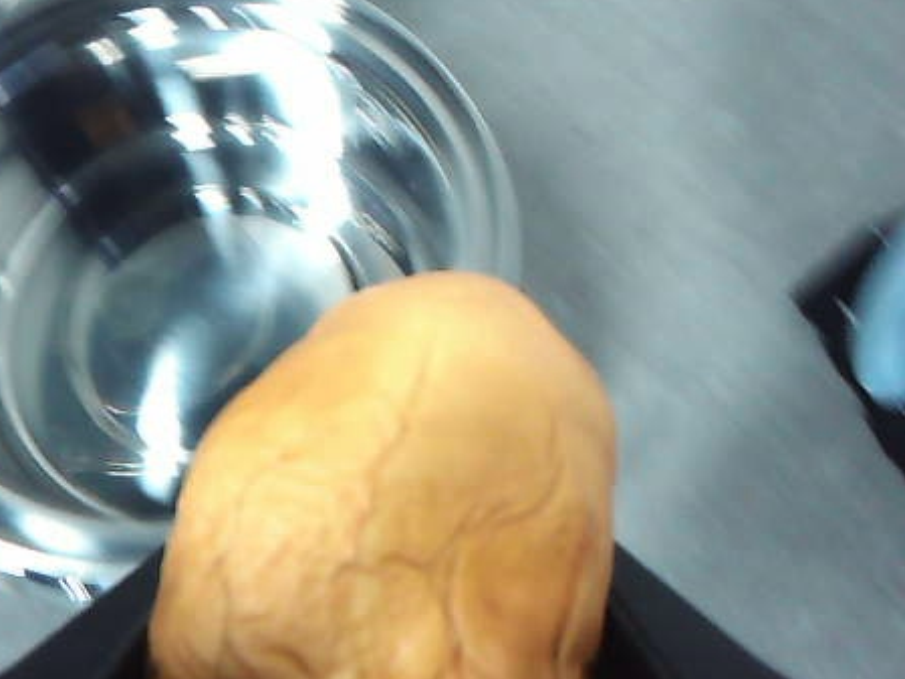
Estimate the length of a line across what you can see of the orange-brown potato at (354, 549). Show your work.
Actual size ≈ 4.4 cm
Endpoints: (169, 547), (608, 552)
Size in the image = √((608 − 169)² + (552 − 547)²) = 439 px
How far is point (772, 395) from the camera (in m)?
0.44
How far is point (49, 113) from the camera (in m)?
0.38
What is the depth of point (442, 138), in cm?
34.0
